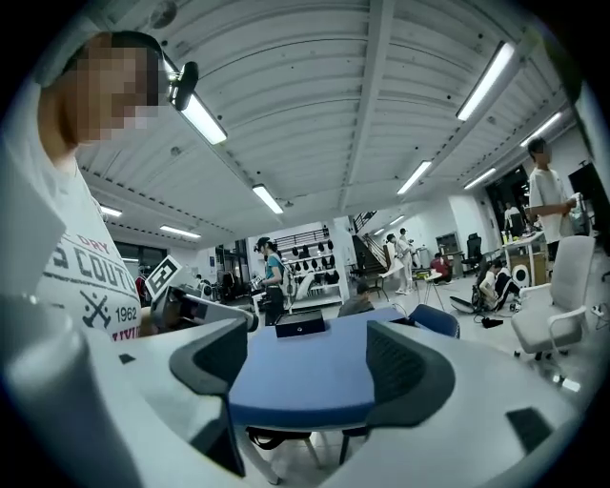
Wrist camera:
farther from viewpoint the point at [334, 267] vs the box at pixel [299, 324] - The point at [334, 267]
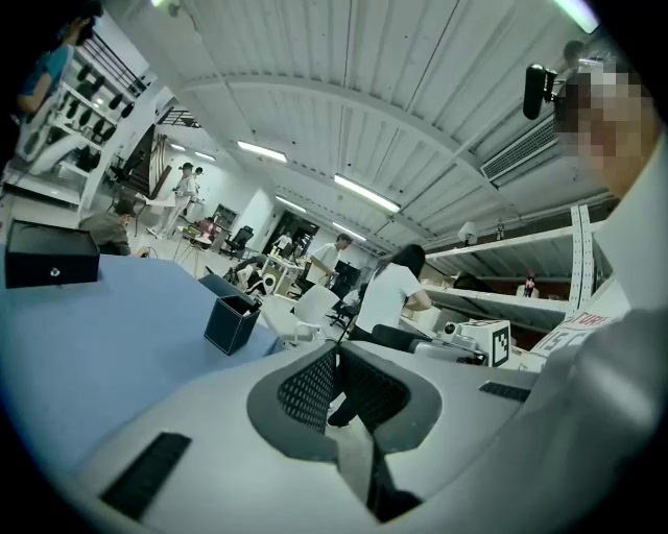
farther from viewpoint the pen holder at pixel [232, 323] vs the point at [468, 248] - The point at [468, 248]
